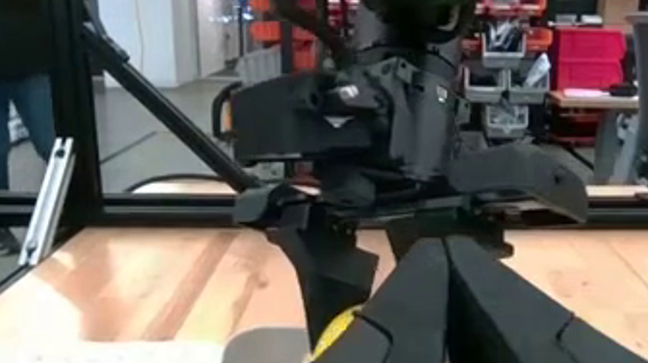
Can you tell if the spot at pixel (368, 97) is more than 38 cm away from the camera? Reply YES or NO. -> NO
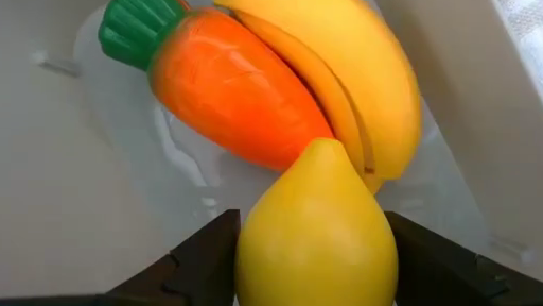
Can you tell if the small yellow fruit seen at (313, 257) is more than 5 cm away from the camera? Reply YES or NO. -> YES
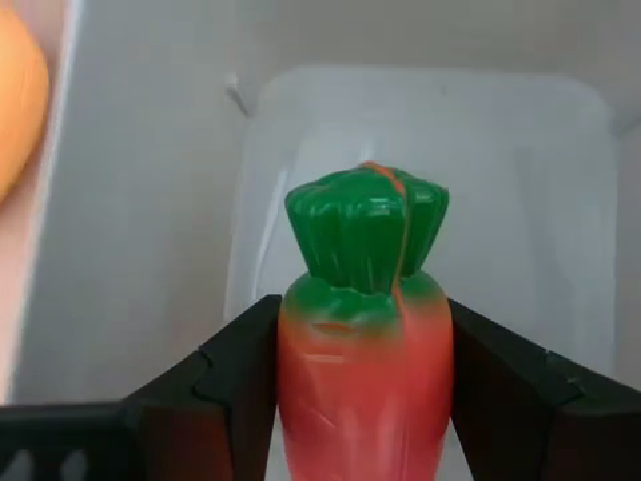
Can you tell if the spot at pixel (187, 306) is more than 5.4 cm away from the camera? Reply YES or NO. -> YES
